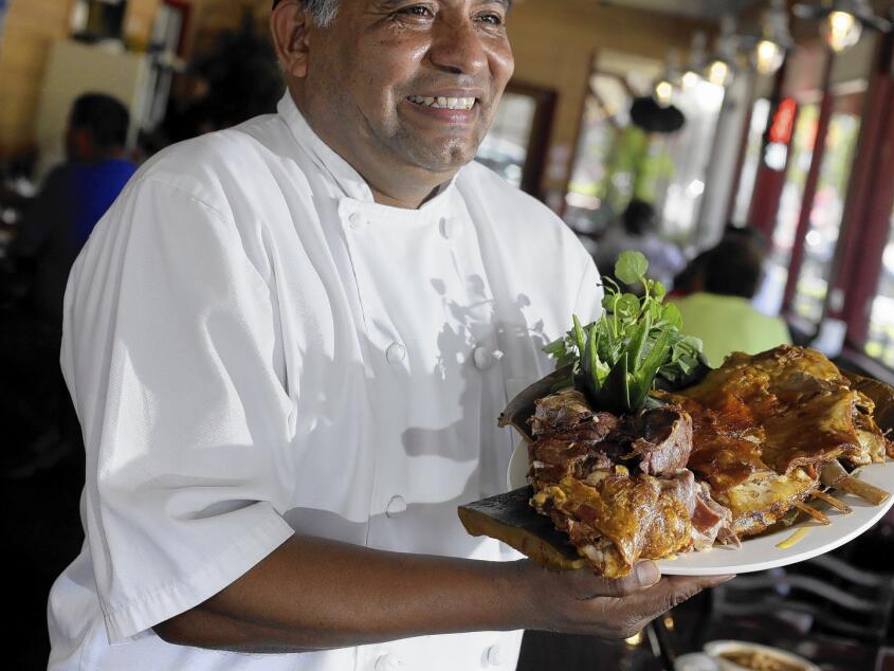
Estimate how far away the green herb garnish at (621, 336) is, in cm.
134.0
